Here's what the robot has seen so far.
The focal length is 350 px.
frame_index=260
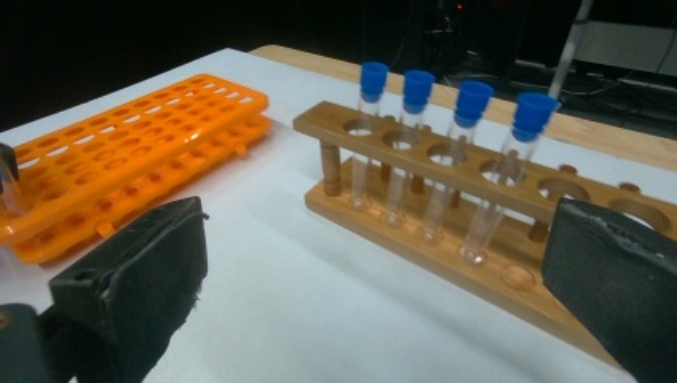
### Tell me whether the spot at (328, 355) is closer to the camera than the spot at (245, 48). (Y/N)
Y.

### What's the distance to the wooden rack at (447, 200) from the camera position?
21.8 cm.

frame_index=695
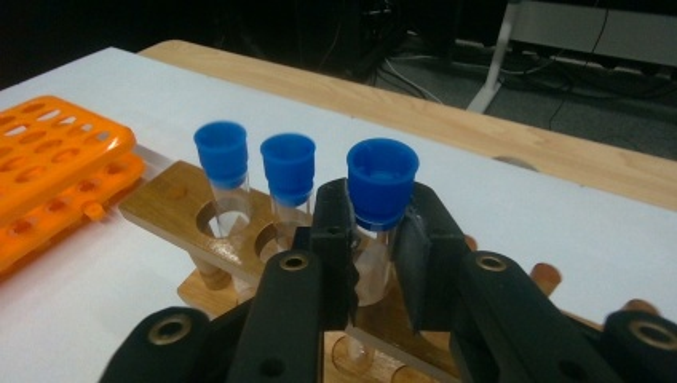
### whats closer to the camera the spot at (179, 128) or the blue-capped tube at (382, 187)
The blue-capped tube at (382, 187).

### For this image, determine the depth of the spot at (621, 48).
126.5 cm.

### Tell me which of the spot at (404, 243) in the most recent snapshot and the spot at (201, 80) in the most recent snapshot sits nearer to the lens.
The spot at (404, 243) in the most recent snapshot.

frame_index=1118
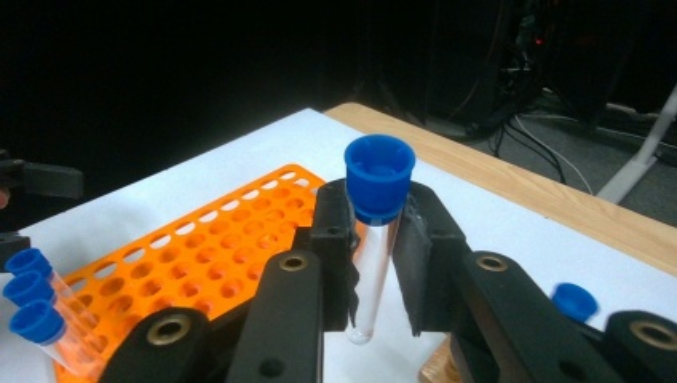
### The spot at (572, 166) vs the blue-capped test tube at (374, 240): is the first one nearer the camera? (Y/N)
N.

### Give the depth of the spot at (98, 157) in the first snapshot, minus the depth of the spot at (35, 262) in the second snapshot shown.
6.2 cm.

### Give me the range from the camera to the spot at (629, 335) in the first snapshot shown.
6.4 cm.

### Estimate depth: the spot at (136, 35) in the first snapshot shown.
115.7 cm.

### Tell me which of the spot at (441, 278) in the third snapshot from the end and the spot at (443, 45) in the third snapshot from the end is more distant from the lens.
The spot at (443, 45) in the third snapshot from the end.

